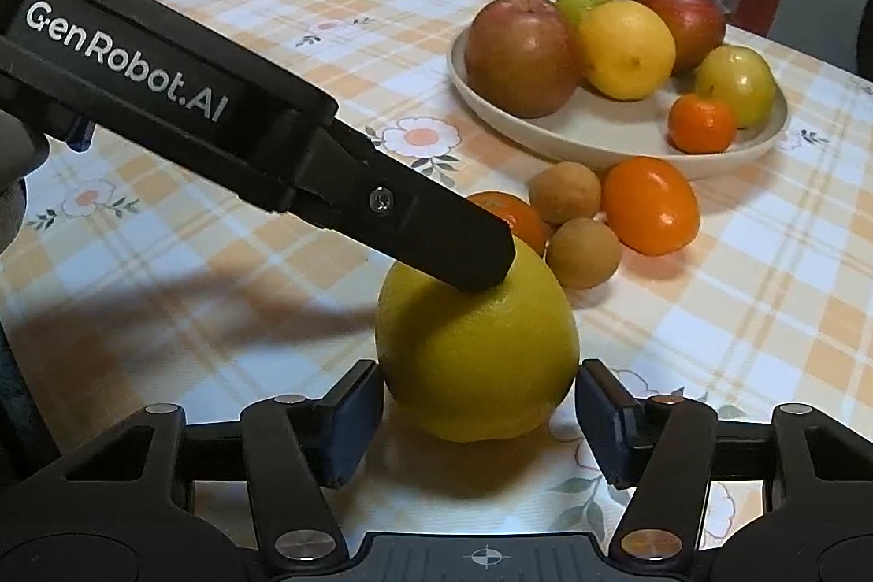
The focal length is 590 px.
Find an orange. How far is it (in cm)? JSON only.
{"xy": [648, 198], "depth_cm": 22.2}
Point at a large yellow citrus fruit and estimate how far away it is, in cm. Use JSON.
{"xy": [487, 365], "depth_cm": 12.7}
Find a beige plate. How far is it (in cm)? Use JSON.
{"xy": [609, 123], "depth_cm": 30.6}
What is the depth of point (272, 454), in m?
0.078
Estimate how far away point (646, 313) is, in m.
0.211
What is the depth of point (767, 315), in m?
0.210
